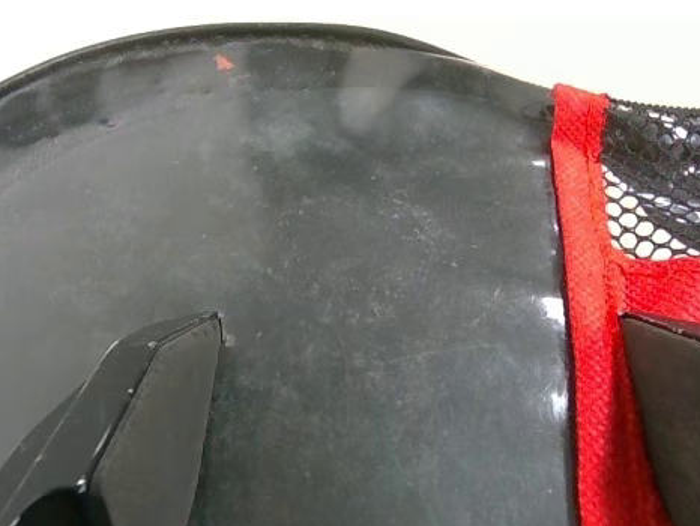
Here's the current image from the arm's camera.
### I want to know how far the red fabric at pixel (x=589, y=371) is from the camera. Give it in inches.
Approximately 4.1 in.

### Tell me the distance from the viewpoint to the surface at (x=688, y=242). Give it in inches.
Approximately 4.6 in.

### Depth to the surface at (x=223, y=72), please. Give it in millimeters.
Approximately 166 mm.

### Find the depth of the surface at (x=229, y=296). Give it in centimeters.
Approximately 12.1 cm.

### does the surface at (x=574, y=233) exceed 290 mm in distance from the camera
No.

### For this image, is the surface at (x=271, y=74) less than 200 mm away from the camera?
Yes.

